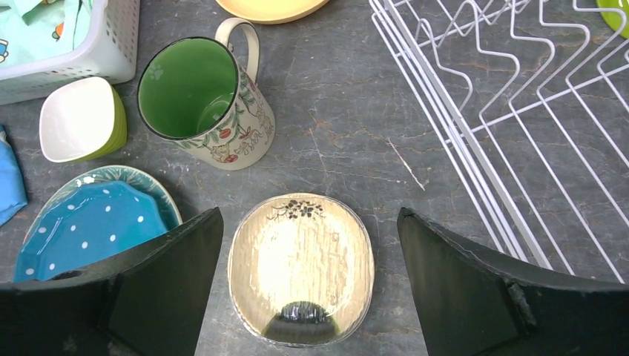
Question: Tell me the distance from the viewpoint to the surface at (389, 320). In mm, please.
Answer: Its depth is about 313 mm.

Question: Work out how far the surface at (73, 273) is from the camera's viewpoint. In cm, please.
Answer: Roughly 7.8 cm.

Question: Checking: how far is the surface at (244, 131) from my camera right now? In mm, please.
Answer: I'd estimate 308 mm.

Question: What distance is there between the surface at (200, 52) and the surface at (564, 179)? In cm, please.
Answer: About 37.4 cm.

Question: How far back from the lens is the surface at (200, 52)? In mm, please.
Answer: About 307 mm from the camera.

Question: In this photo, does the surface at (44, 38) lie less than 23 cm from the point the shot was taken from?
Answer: no

